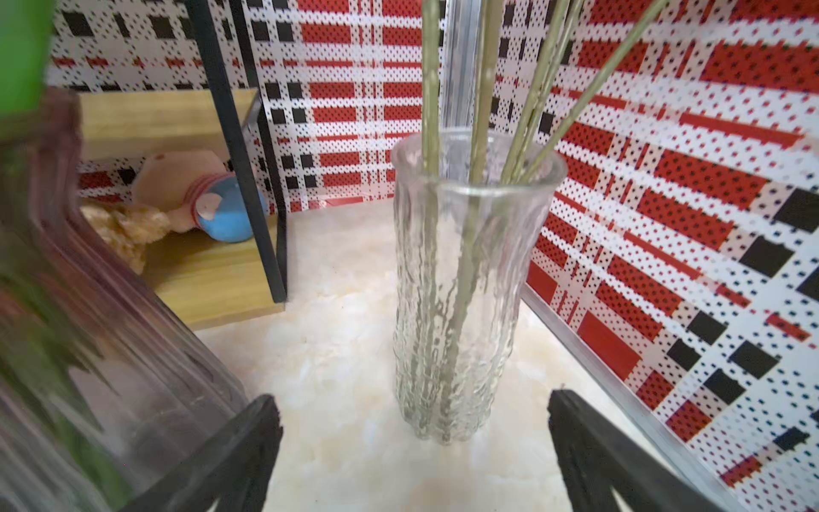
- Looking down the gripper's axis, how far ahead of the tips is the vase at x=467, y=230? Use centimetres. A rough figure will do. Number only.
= 4
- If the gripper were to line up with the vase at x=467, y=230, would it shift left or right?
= right
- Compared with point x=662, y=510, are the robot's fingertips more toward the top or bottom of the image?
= top
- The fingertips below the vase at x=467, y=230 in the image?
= yes
